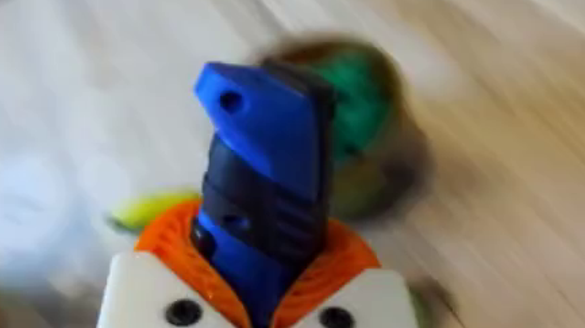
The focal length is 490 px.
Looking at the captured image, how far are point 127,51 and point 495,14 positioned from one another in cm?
41.4

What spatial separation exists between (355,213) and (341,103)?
3.54 inches

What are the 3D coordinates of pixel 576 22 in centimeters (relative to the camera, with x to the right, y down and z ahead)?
(24.5, -12.3, 45.7)

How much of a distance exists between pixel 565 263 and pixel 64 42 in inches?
24.79

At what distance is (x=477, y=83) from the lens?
45.3 centimetres

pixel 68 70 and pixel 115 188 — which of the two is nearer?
pixel 115 188

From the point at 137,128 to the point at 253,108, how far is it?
42.0cm

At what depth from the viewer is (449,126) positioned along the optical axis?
0.439 metres

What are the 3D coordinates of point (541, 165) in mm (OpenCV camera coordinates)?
(191, 1, 402)

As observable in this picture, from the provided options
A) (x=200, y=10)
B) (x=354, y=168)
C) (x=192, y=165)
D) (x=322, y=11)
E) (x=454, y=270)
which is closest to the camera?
(x=354, y=168)

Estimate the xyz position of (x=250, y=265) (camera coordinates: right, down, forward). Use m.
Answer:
(-0.014, 0.033, 0.159)

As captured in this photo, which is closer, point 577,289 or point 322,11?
point 577,289

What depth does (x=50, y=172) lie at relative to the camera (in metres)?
0.540

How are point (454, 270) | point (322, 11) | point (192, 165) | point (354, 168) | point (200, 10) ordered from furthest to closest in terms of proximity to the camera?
point (200, 10), point (322, 11), point (192, 165), point (454, 270), point (354, 168)

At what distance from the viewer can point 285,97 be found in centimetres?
15.1

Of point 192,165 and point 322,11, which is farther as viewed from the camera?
point 322,11

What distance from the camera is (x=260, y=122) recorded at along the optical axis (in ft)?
0.493

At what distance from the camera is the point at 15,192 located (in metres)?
0.538

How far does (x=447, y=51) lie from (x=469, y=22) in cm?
3.9

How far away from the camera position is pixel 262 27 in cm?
56.5

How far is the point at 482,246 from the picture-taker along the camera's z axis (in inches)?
15.03

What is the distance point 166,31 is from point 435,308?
0.447m

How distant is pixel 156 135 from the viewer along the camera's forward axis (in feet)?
1.722
